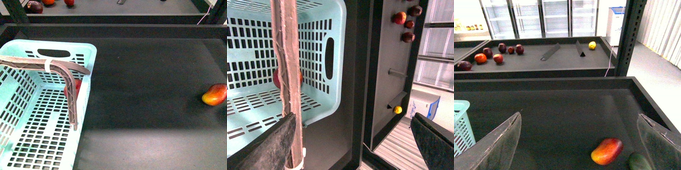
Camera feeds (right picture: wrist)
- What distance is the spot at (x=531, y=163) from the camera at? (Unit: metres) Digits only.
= 0.468
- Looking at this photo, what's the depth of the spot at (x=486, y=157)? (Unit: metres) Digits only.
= 0.062
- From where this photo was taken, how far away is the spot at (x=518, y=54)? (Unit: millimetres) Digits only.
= 1308
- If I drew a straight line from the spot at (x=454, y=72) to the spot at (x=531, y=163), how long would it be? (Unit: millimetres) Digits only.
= 811
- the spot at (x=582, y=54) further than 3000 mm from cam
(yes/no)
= no
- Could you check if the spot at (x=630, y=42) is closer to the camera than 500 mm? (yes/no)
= no
